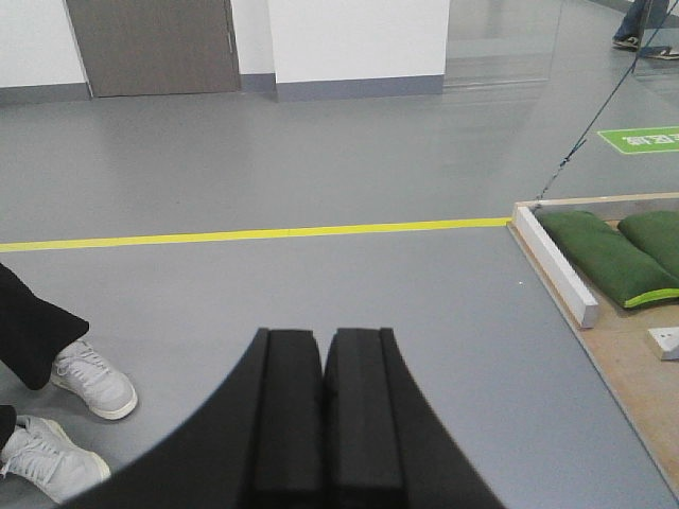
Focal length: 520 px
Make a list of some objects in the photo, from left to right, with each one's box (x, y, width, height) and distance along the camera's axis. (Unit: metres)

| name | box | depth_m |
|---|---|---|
| white shoe | [0, 416, 110, 88] | 0.995 |
| white shoe | [50, 339, 88, 81] | 1.188 |
| gray door | [67, 0, 172, 96] | 3.060 |
| brown wooden board | [509, 223, 170, 275] | 1.147 |
| white wooden block | [512, 206, 86, 122] | 1.315 |
| white wooden block | [516, 192, 163, 29] | 1.685 |
| green cushion | [538, 211, 141, 98] | 1.346 |
| green cushion | [619, 211, 60, 67] | 1.508 |
| white wooden block | [646, 327, 33, 34] | 1.211 |

